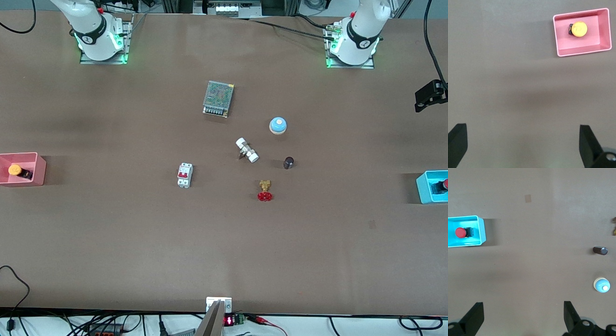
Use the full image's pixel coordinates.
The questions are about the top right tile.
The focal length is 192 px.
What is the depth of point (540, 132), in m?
0.617
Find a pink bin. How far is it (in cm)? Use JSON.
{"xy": [603, 34], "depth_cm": 54.4}
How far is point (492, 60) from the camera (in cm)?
57.9
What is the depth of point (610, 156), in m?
0.104
